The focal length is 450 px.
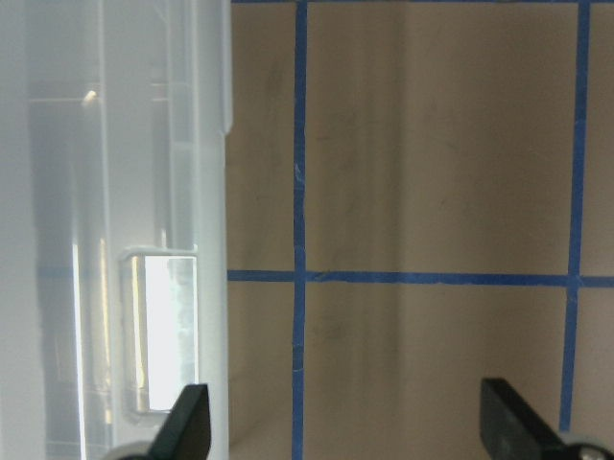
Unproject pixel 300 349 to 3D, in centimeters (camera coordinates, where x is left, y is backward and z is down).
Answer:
(0.7, -39.6, 10.6)

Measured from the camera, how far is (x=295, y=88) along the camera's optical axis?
1.251 ft

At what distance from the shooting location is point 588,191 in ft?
1.246

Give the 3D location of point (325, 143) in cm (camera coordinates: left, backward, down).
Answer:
(-1.4, -38.4, -7.5)

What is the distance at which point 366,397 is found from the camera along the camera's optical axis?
1.305 ft

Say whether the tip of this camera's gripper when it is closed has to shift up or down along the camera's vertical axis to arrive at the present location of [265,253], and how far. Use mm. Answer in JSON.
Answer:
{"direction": "up", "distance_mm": 37}

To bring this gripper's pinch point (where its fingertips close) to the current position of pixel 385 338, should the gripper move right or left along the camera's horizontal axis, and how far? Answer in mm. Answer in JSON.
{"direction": "right", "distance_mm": 55}

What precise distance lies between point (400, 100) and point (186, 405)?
319 millimetres

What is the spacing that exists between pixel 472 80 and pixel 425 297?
190 mm

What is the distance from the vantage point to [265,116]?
38.4 cm

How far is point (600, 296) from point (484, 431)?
12.32 inches

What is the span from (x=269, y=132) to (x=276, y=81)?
0.142 feet

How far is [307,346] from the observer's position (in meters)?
0.396

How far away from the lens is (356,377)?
397 mm

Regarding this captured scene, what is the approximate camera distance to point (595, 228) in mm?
382

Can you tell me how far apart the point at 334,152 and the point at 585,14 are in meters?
0.239

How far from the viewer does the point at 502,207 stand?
38.3 cm

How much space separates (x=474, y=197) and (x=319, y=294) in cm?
15.7

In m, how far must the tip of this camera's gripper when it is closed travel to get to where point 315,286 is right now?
0.232

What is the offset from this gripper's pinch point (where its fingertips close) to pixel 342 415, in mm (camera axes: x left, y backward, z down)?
(-18, -239, 109)

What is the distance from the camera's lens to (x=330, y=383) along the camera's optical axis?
0.398m

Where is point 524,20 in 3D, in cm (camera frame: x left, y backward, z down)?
(-18.0, -37.2, -17.5)
